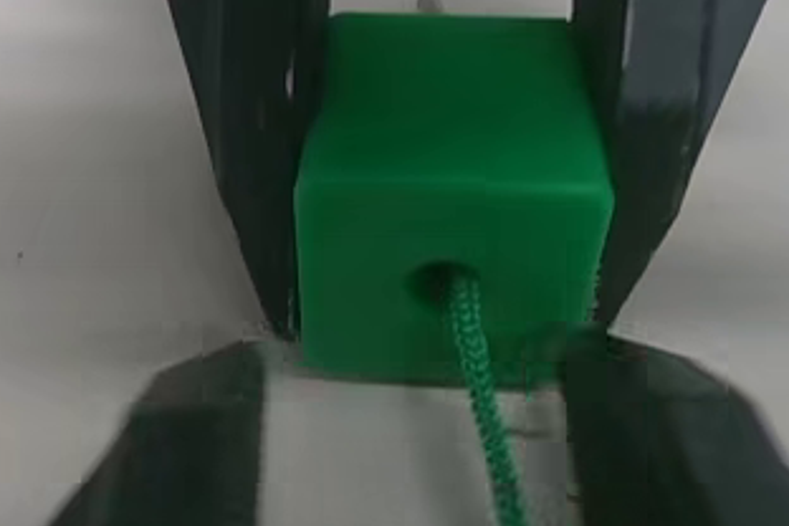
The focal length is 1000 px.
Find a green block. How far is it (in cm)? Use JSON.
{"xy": [456, 152], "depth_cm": 9.3}
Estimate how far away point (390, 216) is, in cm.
9.3
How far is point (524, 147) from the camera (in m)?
0.093
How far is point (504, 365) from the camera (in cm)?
10.5
